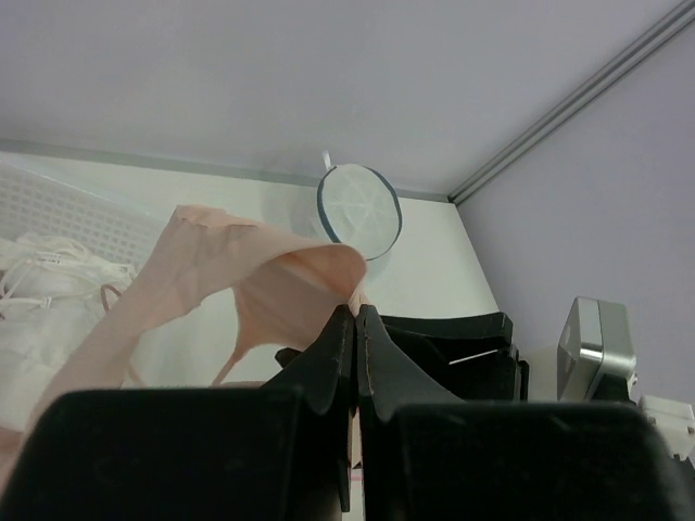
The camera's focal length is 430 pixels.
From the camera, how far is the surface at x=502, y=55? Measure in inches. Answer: Approx. 26.5 in
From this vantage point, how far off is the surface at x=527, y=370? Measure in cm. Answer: Approx. 24.2 cm
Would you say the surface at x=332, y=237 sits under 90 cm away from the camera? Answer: Yes
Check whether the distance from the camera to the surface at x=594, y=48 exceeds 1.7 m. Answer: No
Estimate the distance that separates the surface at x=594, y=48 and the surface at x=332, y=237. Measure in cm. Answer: Approx. 55.8 cm
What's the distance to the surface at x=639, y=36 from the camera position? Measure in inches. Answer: Approx. 28.4 in
